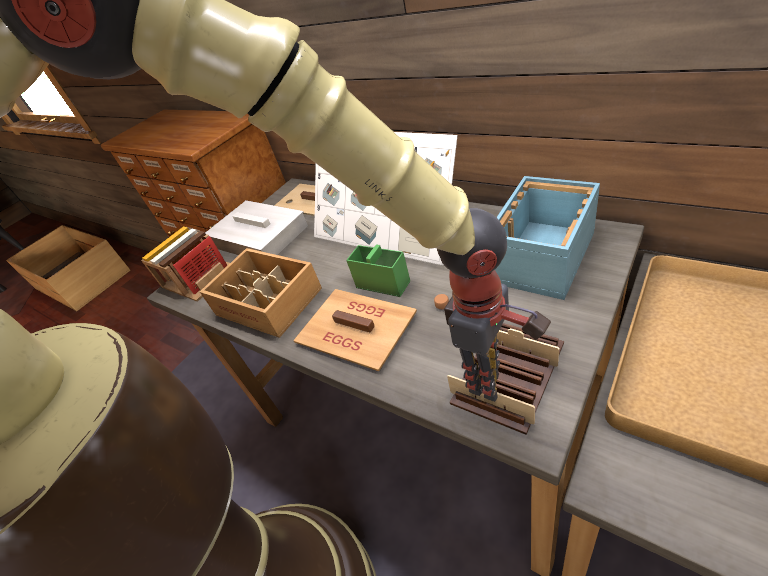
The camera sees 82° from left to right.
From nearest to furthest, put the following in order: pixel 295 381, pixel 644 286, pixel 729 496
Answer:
pixel 729 496 < pixel 644 286 < pixel 295 381

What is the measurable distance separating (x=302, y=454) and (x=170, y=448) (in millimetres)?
1120

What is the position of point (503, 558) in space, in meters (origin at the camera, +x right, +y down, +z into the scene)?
(0.346, 0.784, 1.273)

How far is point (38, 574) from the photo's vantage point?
483 mm

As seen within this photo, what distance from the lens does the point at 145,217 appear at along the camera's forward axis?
2.667 m

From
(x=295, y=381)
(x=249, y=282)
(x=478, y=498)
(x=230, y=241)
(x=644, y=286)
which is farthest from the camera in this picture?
(x=295, y=381)

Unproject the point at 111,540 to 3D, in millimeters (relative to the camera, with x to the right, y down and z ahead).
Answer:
(-332, 308, 536)

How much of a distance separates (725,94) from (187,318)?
1.274 meters

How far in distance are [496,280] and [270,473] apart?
142.0 centimetres

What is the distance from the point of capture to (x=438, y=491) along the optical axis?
1450 mm

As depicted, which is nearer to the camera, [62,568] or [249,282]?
[62,568]

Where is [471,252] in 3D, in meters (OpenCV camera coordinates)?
(0.097, -0.039, 0.486)

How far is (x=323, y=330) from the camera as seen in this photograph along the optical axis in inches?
38.74

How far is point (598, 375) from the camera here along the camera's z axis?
1.355 metres

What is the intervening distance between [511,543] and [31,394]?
127.2cm

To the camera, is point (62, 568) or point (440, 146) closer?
point (62, 568)

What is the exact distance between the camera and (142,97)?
1.800 metres

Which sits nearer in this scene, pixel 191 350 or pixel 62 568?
pixel 62 568

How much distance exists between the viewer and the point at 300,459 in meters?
1.645

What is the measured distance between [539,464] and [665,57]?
75.4 cm

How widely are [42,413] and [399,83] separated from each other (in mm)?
1006

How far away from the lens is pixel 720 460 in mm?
687

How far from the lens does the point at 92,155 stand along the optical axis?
246.7 centimetres
